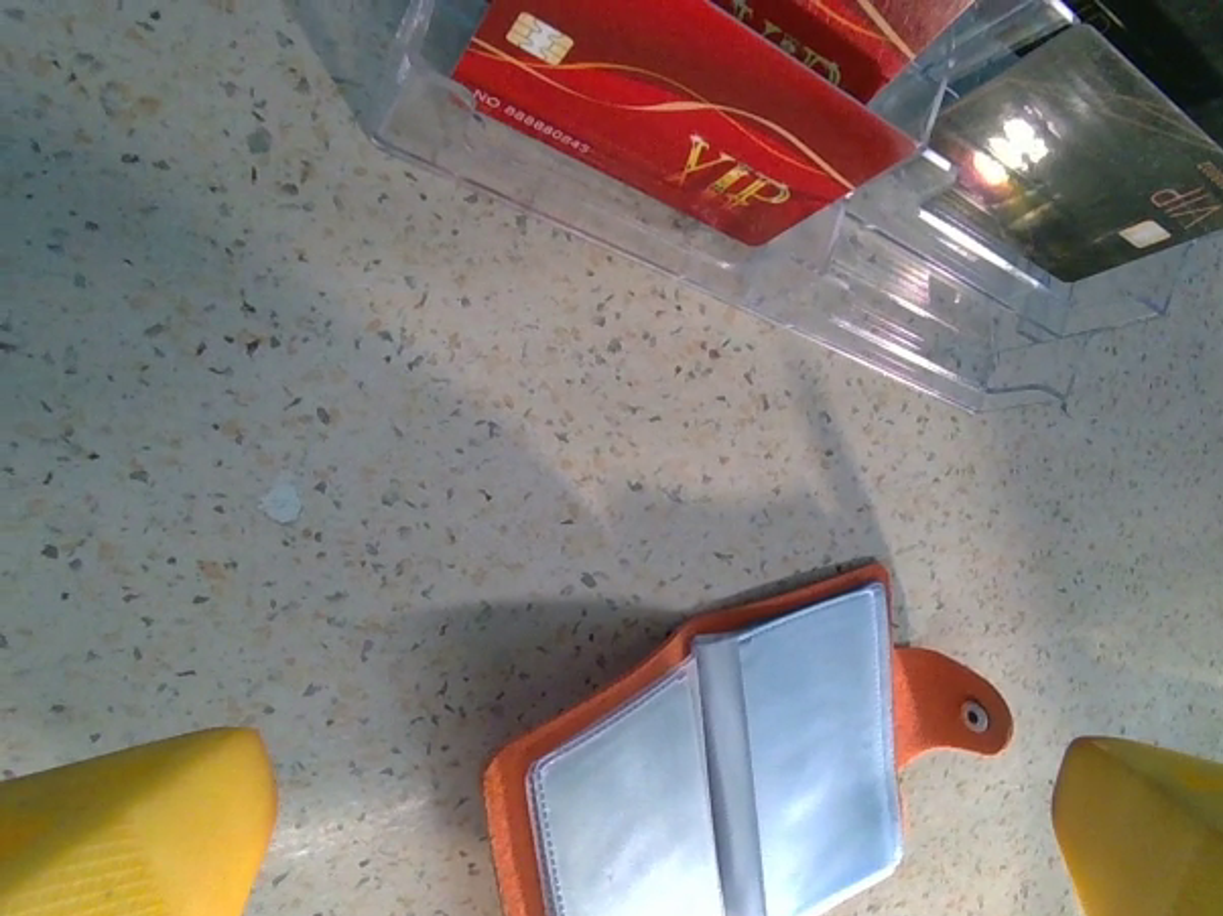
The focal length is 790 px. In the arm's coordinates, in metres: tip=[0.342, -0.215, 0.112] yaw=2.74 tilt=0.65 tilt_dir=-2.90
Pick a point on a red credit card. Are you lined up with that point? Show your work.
Red credit card: pixel (671, 102)
Spot straight below the gripper: (435, 598)
Gap right in the picture ≈ 0.041 m
Gap up in the picture ≈ 0.105 m
Picture right, in the arm's axes = (cos(yaw), sin(yaw)) = (cos(2.74), sin(2.74)) = (-0.920, 0.391)
Picture up, in the arm's axes = (-sin(yaw), cos(yaw)) = (-0.391, -0.920)
Move = gap right · picture right + gap up · picture up = 0.041 · (-0.920, 0.391) + 0.105 · (-0.391, -0.920) = (-0.079, -0.081) m
Target = tip + move = (0.342, -0.215) + (-0.079, -0.081) = (0.263, -0.296) m
Length of the move = √((-0.079)² + (-0.081)²) = 0.113 m
Lined up (within 0.02 m)? 0.113 ≥ 0.02, so no
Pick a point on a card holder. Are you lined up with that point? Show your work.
Card holder: pixel (712, 793)
Spot straight below the gripper: (435, 598)
Gap right in the picture ≈ 0.069 m
Gap up in the picture ≈ -0.059 m
Picture right, in the arm's axes = (cos(yaw), sin(yaw)) = (cos(2.74), sin(2.74)) = (-0.920, 0.391)
Picture up, in the arm's axes = (-sin(yaw), cos(yaw)) = (-0.391, -0.920)
Move = gap right · picture right + gap up · picture up = 0.069 · (-0.920, 0.391) + (-0.059) · (-0.391, -0.920) = (-0.040, 0.081) m
Target = tip + move = (0.342, -0.215) + (-0.040, 0.081) = (0.302, -0.134) m
Length of the move = √((-0.040)² + 0.081²) = 0.090 m
Lined up (within 0.02 m)? 0.090 ≥ 0.02, so no
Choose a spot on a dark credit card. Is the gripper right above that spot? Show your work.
Dark credit card: pixel (1108, 173)
Spot straight below the gripper: (435, 598)
Gap right in the picture ≈ 0.147 m
Gap up in the picture ≈ 0.099 m
Picture right, in the arm's axes = (cos(yaw), sin(yaw)) = (cos(2.74), sin(2.74)) = (-0.920, 0.391)
Picture up, in the arm's axes = (-sin(yaw), cos(yaw)) = (-0.391, -0.920)
Move = gap right · picture right + gap up · picture up = 0.147 · (-0.920, 0.391) + 0.099 · (-0.391, -0.920) = (-0.174, -0.034) m
Target = tip + move = (0.342, -0.215) + (-0.174, -0.034) = (0.168, -0.249) m
Length of the move = √((-0.174)² + (-0.034)²) = 0.177 m
Lined up (within 0.02 m)? 0.177 ≥ 0.02, so no
